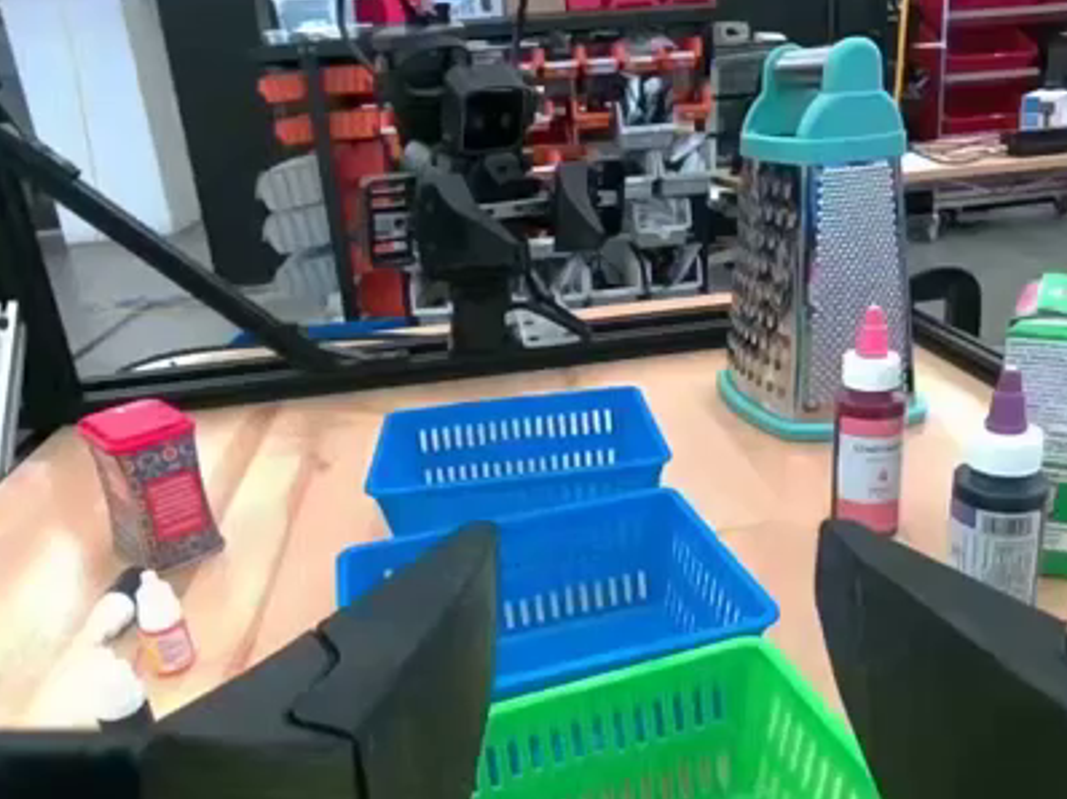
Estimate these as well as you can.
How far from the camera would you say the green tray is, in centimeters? 28.7cm
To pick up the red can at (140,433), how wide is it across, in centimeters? 5.3cm
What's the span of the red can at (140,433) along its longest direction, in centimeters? 9.1cm
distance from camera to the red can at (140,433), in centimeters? 45.2cm
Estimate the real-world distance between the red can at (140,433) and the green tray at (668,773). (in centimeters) 32.5cm
